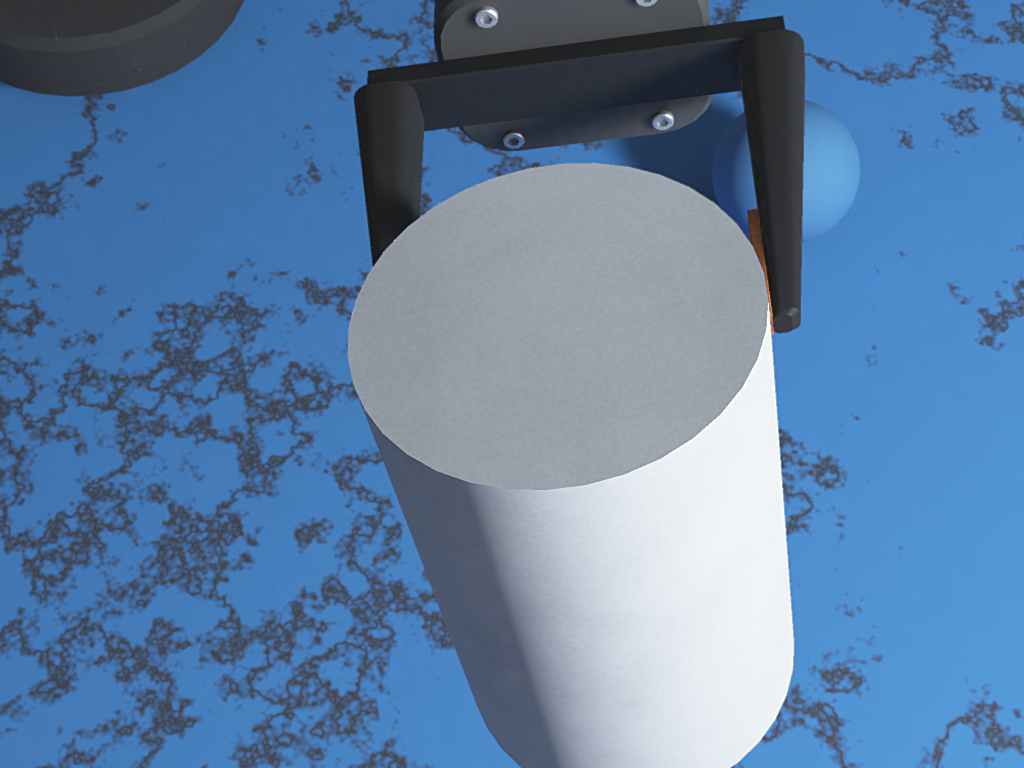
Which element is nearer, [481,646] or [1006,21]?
[481,646]

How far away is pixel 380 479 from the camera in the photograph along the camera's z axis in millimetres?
628

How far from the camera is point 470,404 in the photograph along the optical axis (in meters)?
0.26

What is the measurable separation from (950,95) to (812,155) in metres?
0.12

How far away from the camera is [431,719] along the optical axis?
58.1 cm

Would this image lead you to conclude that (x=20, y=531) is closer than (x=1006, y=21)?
Yes

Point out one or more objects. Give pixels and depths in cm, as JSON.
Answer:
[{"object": "mug", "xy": [589, 461], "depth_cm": 24.6}]

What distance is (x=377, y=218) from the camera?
0.35m

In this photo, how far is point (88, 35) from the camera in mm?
693

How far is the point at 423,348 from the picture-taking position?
0.27m

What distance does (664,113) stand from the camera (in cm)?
38.6

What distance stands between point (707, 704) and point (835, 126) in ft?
1.27

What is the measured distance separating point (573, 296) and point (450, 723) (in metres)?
0.34

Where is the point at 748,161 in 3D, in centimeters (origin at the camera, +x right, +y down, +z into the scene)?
(8.9, -8.3, 64.6)

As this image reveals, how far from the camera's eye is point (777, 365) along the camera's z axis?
65.5 centimetres

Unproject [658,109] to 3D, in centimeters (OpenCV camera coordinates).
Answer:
(3.3, -6.2, 38.6)

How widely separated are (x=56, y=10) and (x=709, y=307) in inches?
20.05

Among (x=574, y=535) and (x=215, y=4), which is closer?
(x=574, y=535)
